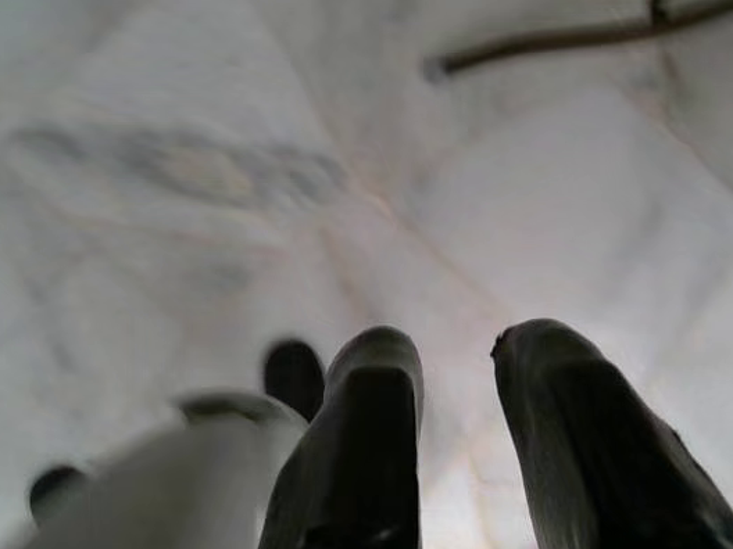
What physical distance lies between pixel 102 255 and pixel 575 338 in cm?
65.9

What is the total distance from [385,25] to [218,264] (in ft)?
1.148

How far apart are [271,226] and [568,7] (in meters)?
0.479

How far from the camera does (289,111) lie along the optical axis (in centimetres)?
66.8

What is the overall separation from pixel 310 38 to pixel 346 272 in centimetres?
28.6

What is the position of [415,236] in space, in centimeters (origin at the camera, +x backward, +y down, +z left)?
(-65.9, -4.4, -5.9)

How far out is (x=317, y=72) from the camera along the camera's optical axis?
26.46 inches

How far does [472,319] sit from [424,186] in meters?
0.168

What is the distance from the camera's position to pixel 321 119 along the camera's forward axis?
0.667m

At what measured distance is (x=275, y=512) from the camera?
6.2 centimetres

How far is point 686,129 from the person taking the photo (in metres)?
0.714

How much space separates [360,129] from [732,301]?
0.500 m

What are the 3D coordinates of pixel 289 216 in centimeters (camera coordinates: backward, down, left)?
(-65.7, -6.7, 9.0)

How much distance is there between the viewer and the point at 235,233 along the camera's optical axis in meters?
0.654

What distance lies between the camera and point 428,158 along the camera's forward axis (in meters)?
0.666

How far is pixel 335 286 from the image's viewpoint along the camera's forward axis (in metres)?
0.653

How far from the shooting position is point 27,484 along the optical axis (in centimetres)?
63.5

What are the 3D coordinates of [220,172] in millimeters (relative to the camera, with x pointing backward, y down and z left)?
(-660, -119, 171)
